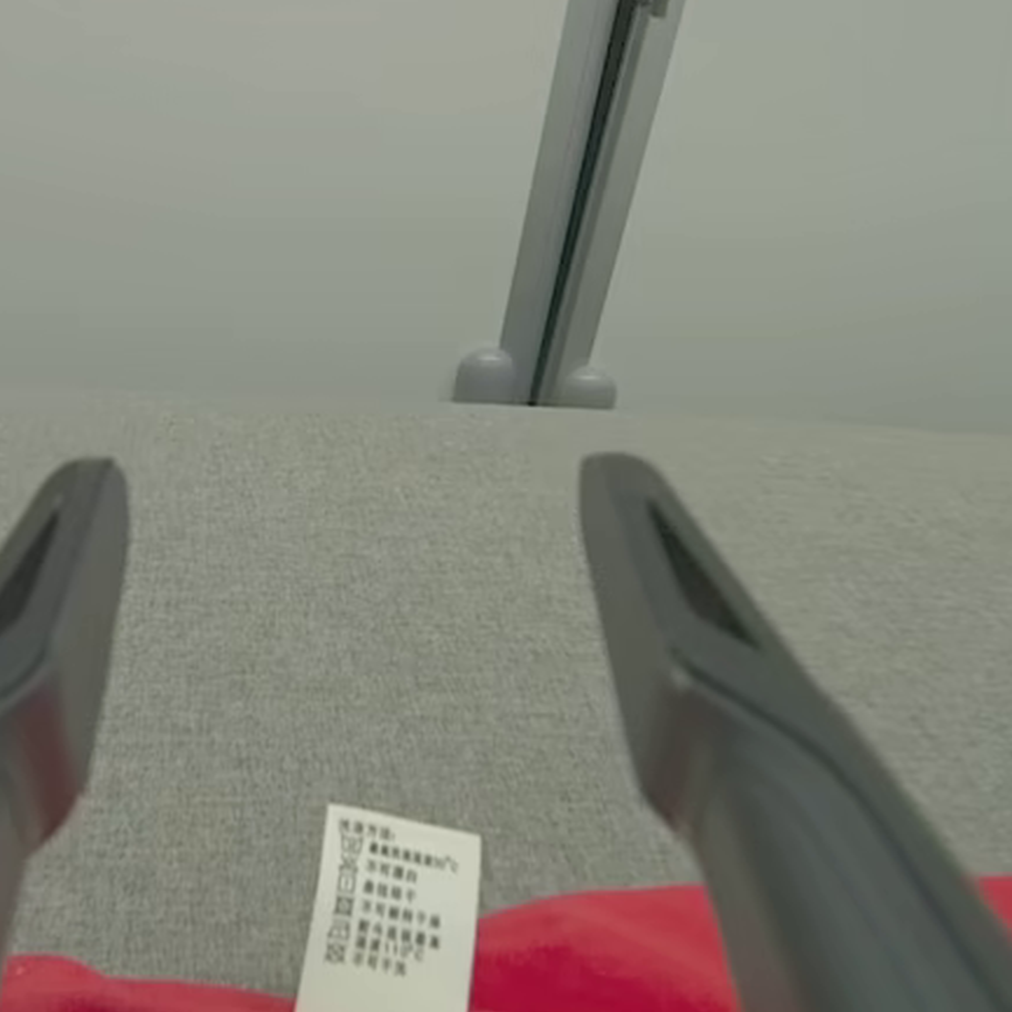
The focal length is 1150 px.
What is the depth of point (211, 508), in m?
0.356
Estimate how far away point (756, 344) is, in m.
0.793
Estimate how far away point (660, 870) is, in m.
0.247
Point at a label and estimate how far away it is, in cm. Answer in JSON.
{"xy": [389, 931], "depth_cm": 17.6}
